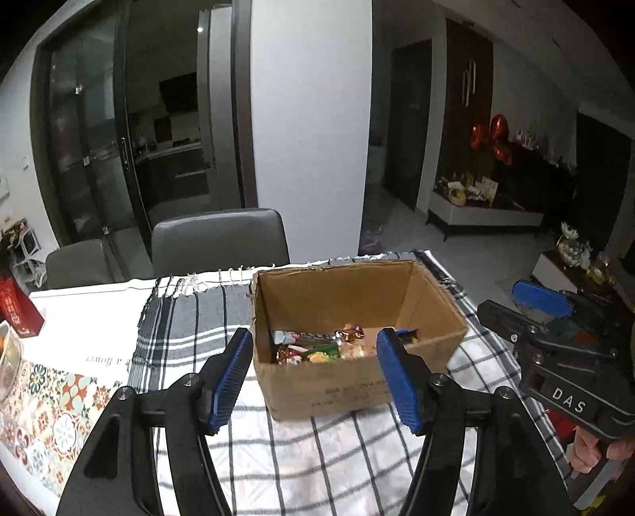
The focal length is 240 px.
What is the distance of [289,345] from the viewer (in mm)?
357

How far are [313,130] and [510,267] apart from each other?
213.2 cm

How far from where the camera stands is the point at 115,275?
139.2 cm

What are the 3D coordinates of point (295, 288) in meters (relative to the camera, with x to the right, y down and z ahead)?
(-0.027, 0.026, 0.333)

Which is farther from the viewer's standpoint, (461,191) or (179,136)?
(179,136)

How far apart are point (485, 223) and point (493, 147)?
0.815m

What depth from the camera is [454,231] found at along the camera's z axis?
2265 mm

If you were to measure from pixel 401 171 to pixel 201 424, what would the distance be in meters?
3.229

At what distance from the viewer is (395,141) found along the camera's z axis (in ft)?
9.008

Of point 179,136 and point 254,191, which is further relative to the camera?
point 179,136

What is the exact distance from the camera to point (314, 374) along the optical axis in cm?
21.2

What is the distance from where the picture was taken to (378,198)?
293.0 cm

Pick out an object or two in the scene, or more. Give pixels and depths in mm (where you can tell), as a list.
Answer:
- red paper bag [18,308]
- checked cloth [191,330]: 412 mm
- patterned mat [52,405]
- open cardboard box [349,286]: 344 mm

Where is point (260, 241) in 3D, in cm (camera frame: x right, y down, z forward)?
(-13.2, -7.1, 59.0)

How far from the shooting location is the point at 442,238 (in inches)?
84.94

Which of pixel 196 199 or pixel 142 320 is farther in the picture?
pixel 196 199

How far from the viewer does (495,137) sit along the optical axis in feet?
5.714

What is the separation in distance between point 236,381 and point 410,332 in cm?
32.0
